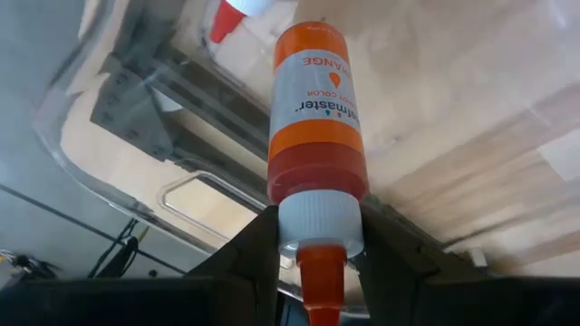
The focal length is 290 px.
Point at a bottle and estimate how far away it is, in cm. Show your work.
Location: (317, 166)
Edges: (268, 173), (366, 173)
Size in pixels = 366 − 268 = 98 px
Physical size ≈ 3.3 cm
Distance from the camera = focal length × physical size ÷ size in pixels = 290 × 3.3 ÷ 98 = 9.8 cm
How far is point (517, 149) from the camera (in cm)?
19.2
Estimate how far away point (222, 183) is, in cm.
23.6
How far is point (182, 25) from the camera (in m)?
0.17
